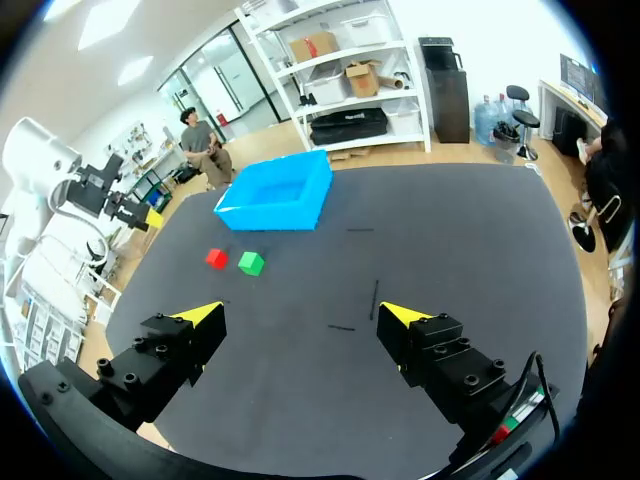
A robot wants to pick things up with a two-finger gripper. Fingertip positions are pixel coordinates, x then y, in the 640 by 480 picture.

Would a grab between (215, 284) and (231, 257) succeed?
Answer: No

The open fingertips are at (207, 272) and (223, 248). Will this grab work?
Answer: Yes

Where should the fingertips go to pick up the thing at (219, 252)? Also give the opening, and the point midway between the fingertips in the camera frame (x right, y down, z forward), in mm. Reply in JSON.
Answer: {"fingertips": [[209, 274], [226, 247]], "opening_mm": 71, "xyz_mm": [-193, 60, 422]}

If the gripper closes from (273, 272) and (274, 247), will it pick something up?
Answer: No

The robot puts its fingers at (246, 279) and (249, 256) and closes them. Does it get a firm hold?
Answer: Yes

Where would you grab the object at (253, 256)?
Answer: [[238, 275], [269, 267]]

